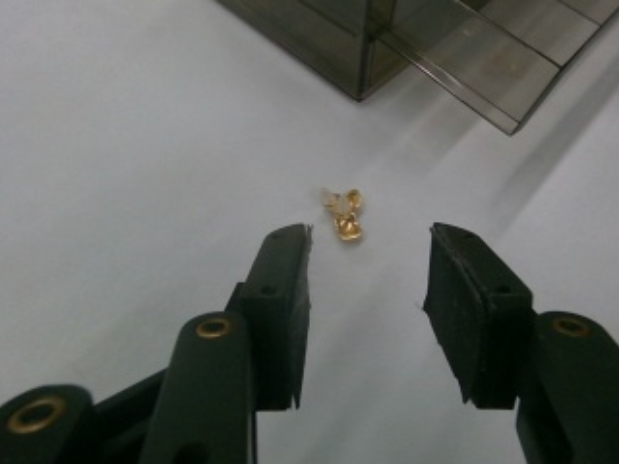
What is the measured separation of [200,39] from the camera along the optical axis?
219mm

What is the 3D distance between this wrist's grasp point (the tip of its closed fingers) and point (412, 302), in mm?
53

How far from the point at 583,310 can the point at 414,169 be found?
8.6 cm

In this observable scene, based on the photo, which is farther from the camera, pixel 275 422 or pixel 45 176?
pixel 45 176

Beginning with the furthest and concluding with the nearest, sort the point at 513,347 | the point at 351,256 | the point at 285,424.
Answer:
1. the point at 351,256
2. the point at 285,424
3. the point at 513,347

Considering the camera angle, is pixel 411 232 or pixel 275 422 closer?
pixel 275 422

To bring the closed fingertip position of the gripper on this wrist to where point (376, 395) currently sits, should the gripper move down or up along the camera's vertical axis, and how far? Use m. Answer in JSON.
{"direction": "down", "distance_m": 0.048}

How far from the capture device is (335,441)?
0.14 metres

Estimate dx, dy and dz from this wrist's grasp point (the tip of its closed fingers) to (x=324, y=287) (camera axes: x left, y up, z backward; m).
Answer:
(0.009, -0.013, -0.047)

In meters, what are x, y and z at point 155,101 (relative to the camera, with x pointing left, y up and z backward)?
(0.072, 0.062, -0.201)

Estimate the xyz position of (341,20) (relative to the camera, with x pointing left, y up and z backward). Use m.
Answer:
(-0.013, 0.085, -0.168)

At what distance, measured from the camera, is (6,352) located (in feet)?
0.50

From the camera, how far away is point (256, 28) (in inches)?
8.61

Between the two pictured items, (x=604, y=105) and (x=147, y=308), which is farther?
(x=604, y=105)

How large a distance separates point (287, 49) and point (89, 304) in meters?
0.15

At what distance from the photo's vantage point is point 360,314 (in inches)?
6.10

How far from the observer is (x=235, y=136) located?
0.19 meters

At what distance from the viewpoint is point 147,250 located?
16.8cm

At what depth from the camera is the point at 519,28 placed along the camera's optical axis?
216 mm

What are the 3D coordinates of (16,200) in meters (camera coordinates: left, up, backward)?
(0.122, 0.013, -0.179)

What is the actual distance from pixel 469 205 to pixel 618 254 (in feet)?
0.20

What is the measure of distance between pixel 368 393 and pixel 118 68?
0.624 ft

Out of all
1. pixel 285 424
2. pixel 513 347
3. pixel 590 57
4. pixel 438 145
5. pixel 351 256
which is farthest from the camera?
pixel 590 57

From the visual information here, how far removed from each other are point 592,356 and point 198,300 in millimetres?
129

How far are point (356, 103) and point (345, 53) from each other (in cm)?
2.6

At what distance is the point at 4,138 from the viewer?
0.634 ft

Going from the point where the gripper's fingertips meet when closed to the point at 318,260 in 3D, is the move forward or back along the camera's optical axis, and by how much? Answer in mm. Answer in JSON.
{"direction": "forward", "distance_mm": 52}
